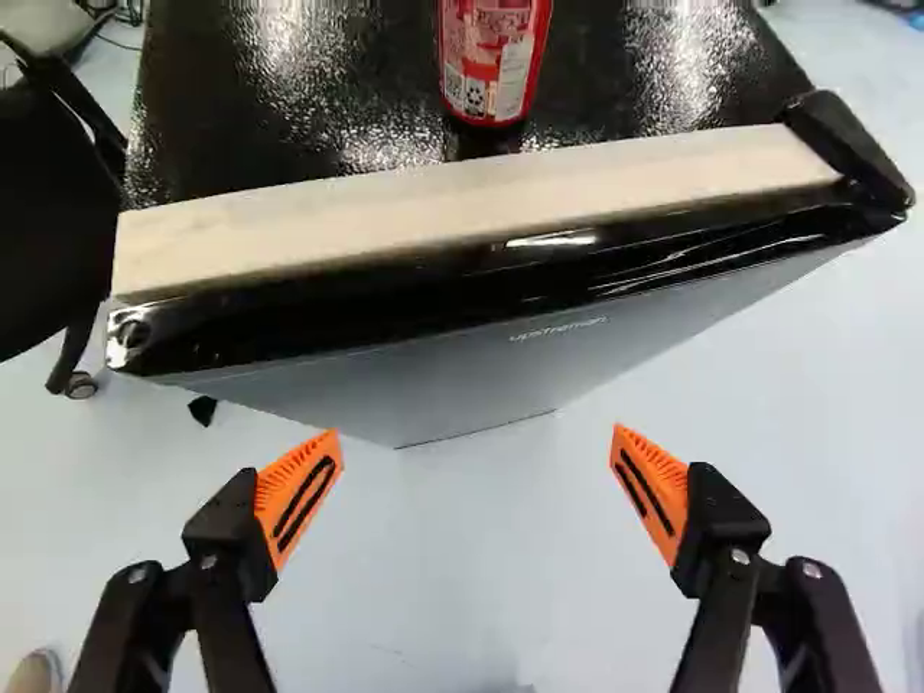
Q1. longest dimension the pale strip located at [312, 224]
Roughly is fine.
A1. Roughly 42cm at its longest.

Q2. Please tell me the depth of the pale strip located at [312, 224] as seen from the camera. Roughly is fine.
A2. It's roughly 18cm from the lens.

